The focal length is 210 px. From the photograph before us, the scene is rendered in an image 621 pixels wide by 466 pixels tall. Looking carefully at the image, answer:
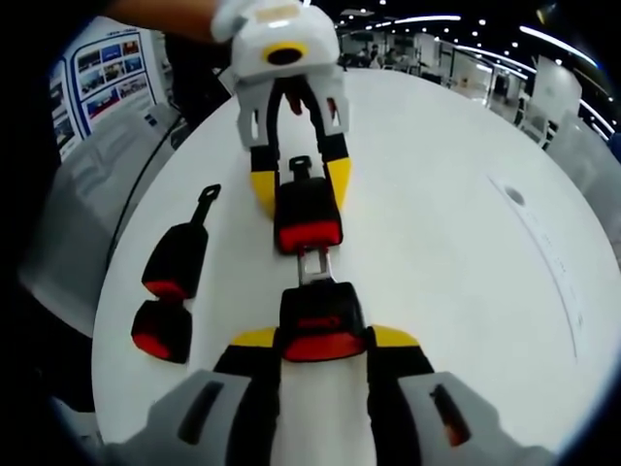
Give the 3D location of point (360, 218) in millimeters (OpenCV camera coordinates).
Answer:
(40, -18, 187)

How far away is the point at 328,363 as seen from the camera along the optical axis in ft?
0.377

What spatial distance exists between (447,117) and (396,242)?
0.461 m

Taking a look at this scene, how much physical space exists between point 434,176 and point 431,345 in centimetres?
20.3

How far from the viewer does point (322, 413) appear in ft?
0.308

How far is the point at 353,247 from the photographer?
0.554 feet

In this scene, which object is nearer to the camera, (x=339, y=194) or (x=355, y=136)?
(x=339, y=194)

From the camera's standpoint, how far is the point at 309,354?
0.327 feet

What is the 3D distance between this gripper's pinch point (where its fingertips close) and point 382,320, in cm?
4.2

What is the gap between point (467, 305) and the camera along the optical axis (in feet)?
0.410

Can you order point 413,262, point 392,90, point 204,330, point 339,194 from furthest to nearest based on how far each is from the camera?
1. point 392,90
2. point 339,194
3. point 413,262
4. point 204,330

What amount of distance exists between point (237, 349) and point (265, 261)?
0.096m

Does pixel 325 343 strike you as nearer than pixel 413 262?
Yes

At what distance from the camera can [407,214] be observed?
18.7cm

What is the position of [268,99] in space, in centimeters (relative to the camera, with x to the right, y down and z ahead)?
(-4.1, -11.4, 13.7)

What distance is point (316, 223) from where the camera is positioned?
0.147 meters

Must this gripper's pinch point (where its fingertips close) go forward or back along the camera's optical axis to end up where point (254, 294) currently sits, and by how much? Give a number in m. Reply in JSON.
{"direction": "forward", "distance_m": 0.023}

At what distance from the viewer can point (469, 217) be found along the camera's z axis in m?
0.179

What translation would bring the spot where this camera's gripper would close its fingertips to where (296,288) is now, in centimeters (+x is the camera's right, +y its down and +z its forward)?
(-1.7, -3.0, 0.1)

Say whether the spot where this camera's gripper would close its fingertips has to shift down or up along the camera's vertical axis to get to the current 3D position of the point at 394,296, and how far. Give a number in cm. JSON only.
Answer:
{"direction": "up", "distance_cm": 1.9}

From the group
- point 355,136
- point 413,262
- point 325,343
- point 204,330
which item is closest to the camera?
point 325,343

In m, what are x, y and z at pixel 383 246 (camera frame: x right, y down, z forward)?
(0.056, 0.007, 0.167)

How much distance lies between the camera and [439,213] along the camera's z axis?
18.6 cm

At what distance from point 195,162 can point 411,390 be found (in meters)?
0.405

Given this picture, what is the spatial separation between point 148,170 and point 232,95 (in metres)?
0.795

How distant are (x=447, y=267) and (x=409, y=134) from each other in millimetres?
264

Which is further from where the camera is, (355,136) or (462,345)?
(355,136)
